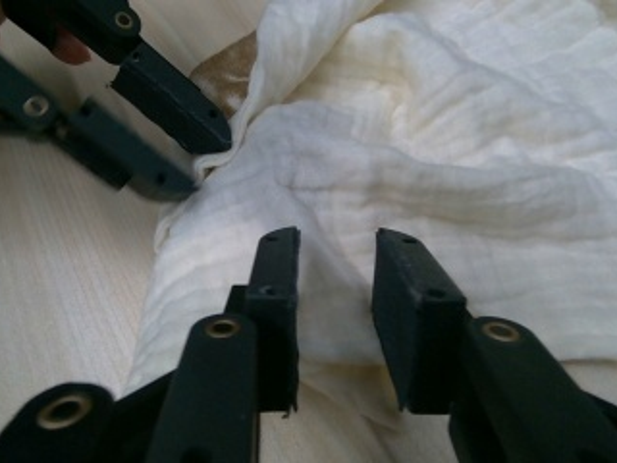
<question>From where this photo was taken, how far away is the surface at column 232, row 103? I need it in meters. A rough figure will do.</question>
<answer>That's 0.15 meters.</answer>
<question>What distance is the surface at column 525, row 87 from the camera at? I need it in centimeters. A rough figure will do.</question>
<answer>About 16 centimeters from the camera.</answer>
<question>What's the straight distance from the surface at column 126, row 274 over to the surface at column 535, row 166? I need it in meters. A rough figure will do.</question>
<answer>The distance is about 0.15 meters.</answer>
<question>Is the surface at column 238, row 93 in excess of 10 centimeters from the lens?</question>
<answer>yes</answer>
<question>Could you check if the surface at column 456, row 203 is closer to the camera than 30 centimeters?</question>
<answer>yes</answer>
